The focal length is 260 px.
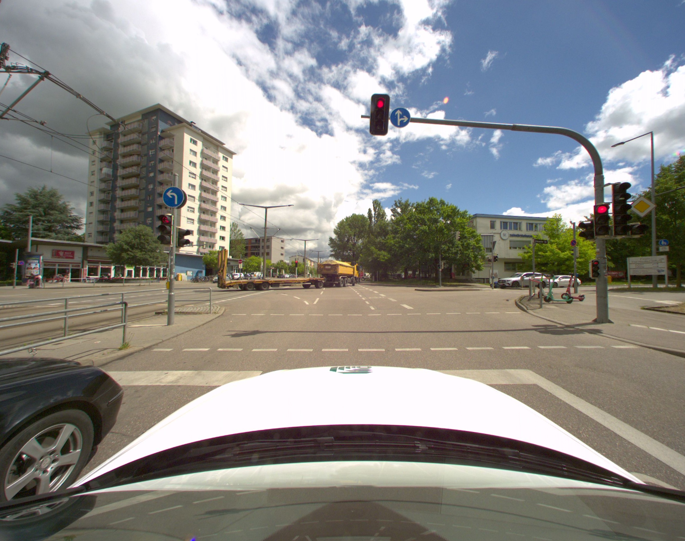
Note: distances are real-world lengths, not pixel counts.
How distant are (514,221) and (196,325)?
46.3 metres

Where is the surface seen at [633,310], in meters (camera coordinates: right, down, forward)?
(10.58, 1.50, 9.47)

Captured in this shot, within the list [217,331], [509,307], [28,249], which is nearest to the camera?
[217,331]

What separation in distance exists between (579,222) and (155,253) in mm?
51615

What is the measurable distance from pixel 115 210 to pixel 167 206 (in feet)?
262

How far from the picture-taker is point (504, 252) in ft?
131

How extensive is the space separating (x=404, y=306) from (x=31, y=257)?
47094 millimetres

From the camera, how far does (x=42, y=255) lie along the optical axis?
108 ft

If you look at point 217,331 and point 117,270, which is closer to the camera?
point 217,331

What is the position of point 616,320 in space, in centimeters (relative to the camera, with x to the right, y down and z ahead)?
(729, 137, 693)

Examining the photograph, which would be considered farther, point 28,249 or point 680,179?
point 28,249

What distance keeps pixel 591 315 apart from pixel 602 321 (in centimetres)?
115

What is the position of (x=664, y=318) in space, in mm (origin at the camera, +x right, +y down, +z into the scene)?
(10161, 1558, 8217)

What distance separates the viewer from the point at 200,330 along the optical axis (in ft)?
21.8

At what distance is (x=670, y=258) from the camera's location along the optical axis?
1652cm

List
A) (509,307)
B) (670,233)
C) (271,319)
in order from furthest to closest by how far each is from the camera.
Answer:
1. (670,233)
2. (509,307)
3. (271,319)

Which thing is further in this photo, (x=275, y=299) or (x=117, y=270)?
(x=117, y=270)

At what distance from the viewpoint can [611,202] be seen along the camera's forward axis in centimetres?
677

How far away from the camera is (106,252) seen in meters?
39.4

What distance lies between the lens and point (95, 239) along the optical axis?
2652 inches

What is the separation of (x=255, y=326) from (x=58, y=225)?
7689 cm

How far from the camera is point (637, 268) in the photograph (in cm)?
1666

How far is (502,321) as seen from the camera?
24.4ft
